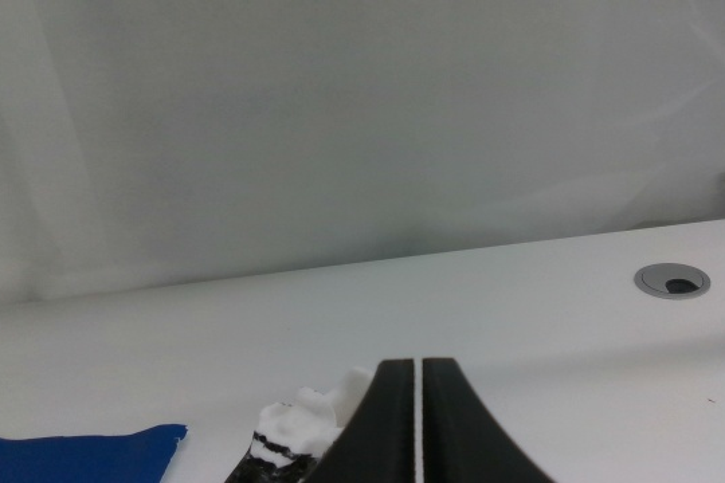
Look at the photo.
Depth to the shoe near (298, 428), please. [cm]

about 28.8cm

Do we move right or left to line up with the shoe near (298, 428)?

left

